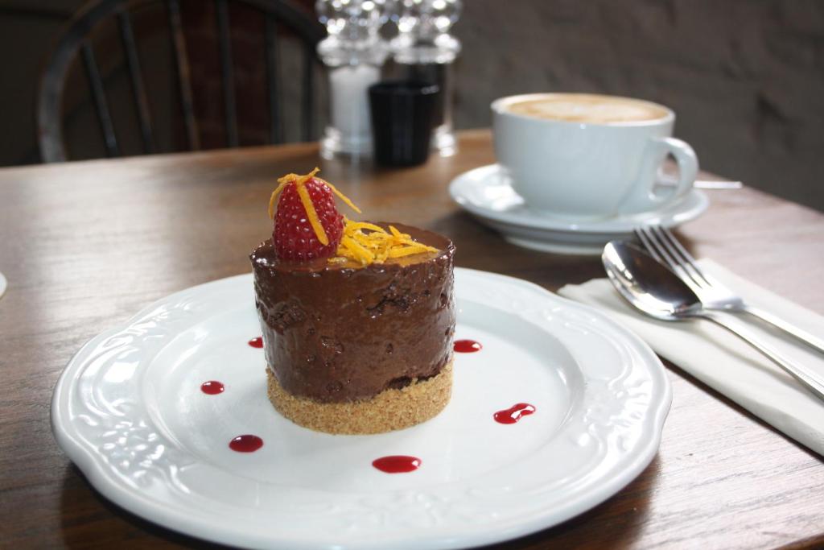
Q: Of the two, the biscuit crumb base at [367, 409] and the spoon bowl at [648, 283], which is closest to the camera?
A: biscuit crumb base
Q: the depth at the cappuccino foam at [587, 109]? In meters, please. A rough figure will do. Just the number.
A: 0.71
Q: distance camera the white coffee cup at [588, 152]
In meters, please. A rough figure will do. Just the number.
A: 0.67
Q: Verify: the white saucer at [550, 229] has smaller depth from the camera than the surface at [257, 370].
A: No.
